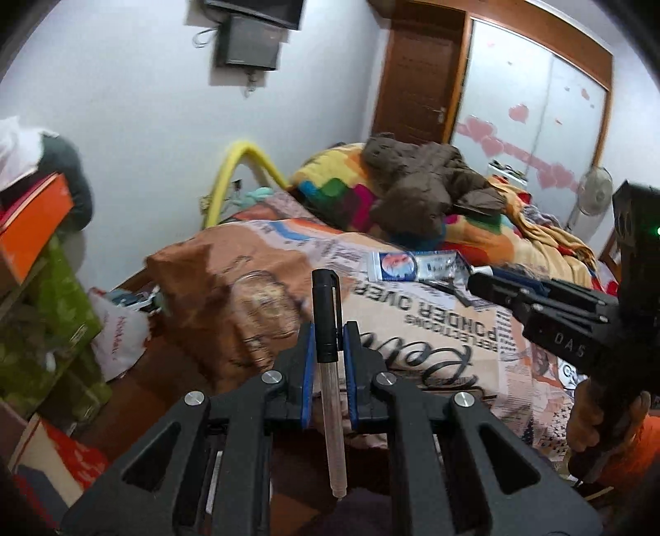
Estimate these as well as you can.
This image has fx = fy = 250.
camera depth of the white plastic bag at [120, 334] ... 62.6 cm
the pen at [330, 396] → the tube at [417, 266] length ... 11.1 cm
distance from camera to the pen at [330, 396] ... 10.9 cm
